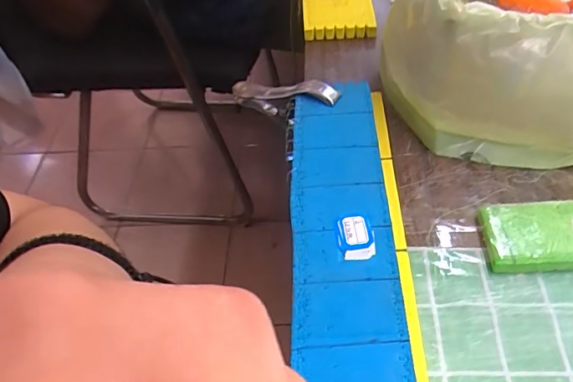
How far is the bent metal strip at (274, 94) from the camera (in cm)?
45.2
